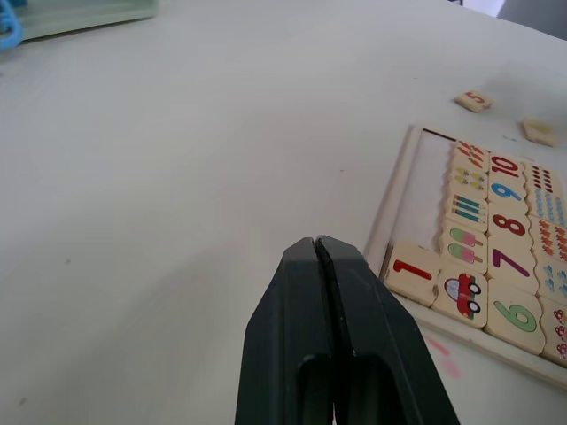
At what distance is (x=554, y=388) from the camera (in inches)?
6.21

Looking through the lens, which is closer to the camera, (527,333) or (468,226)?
(527,333)

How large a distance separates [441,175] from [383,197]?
0.200 feet

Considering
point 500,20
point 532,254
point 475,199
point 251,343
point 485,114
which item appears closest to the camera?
point 251,343

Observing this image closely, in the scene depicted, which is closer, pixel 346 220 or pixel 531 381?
pixel 531 381

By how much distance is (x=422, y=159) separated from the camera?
27.1 centimetres

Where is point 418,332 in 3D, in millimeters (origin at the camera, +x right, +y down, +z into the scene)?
(25, 23, 65)

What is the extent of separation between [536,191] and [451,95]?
6.09 inches

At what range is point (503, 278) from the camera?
0.634 feet

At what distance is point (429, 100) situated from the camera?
0.35 m

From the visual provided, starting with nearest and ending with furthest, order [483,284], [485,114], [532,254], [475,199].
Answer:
[483,284]
[532,254]
[475,199]
[485,114]

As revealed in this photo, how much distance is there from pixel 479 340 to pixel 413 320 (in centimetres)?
12.8

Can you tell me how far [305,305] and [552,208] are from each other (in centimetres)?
26.4

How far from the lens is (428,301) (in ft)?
0.57

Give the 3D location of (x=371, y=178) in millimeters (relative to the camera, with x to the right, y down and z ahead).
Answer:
(62, -23, 246)

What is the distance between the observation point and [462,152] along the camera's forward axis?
28.1 cm

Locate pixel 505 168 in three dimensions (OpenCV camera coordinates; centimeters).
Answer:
(17.6, -3.4, 27.5)

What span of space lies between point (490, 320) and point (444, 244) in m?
0.05

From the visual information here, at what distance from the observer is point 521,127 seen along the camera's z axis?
34.2 centimetres

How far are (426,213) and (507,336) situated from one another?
0.278ft

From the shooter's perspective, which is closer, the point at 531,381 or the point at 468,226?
the point at 531,381

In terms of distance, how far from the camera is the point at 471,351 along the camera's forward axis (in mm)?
165

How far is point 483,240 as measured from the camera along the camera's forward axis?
21.2 cm
